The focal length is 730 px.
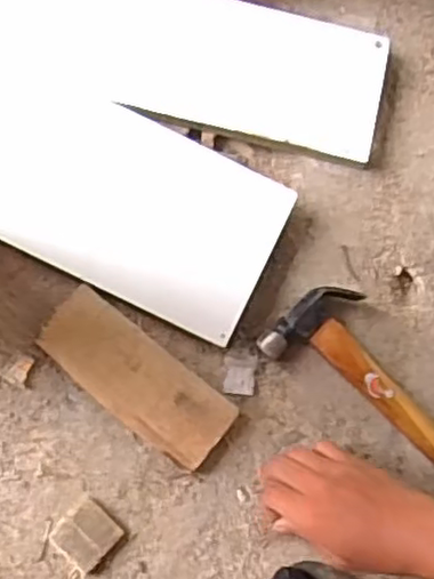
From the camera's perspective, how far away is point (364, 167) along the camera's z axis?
679 millimetres

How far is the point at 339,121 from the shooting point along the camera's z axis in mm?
681

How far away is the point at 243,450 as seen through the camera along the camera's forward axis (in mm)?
622

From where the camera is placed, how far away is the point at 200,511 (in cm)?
60.3

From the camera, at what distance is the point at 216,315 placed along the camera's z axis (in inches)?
24.44

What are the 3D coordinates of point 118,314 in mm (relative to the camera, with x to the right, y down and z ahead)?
(-82, 21, 600)

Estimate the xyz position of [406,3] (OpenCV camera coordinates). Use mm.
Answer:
(173, -263, 721)

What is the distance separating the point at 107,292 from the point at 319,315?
179 mm

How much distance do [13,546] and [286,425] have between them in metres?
0.249

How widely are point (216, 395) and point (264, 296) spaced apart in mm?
98

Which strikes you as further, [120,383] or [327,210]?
[327,210]

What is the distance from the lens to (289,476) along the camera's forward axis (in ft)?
1.867

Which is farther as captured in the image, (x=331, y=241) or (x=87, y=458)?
(x=331, y=241)

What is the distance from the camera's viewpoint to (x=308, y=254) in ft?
2.169

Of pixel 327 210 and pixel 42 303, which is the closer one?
pixel 42 303

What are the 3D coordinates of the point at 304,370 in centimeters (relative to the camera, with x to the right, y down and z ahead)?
(7.4, 7.1, 63.9)

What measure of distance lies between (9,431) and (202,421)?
16.0cm

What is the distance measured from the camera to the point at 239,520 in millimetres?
610

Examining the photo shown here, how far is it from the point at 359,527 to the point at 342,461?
0.059 metres

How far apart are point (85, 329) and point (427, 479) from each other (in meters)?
0.318

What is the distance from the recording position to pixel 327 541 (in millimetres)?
539
